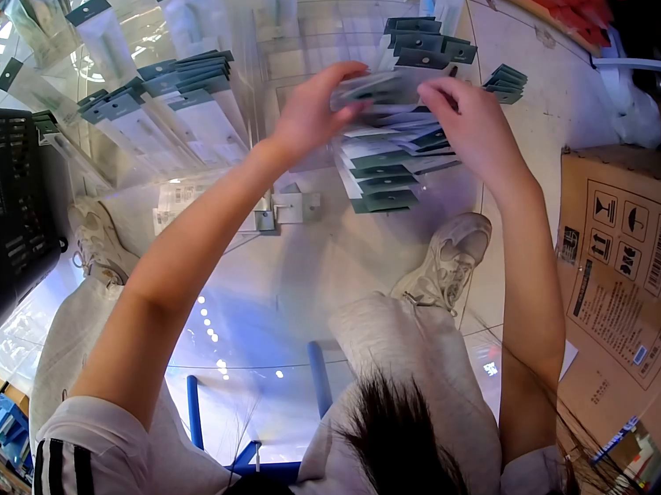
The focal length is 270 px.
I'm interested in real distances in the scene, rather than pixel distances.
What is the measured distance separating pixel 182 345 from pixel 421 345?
50.4 cm

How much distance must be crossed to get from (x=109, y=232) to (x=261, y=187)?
34.9cm

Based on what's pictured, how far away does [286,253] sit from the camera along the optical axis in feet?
1.530

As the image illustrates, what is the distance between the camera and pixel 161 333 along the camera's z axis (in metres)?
0.192

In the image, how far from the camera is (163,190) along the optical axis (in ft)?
1.267

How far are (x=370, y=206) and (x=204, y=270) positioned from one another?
0.568ft

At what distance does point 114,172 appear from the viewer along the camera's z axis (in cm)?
35.6

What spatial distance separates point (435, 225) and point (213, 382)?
1.959 ft

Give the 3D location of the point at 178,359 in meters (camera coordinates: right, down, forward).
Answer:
(-0.353, 0.266, 0.525)

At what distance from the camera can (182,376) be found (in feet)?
1.745

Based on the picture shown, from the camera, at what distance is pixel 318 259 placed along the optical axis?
47.7 cm

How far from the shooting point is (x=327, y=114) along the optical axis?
257 mm

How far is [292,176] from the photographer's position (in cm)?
42.1

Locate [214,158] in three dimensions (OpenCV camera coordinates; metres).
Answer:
(-0.172, -0.132, 0.363)

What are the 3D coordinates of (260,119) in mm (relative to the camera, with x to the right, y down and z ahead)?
(-106, -198, 375)

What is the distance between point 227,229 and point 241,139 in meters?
0.133

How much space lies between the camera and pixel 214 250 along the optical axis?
247mm
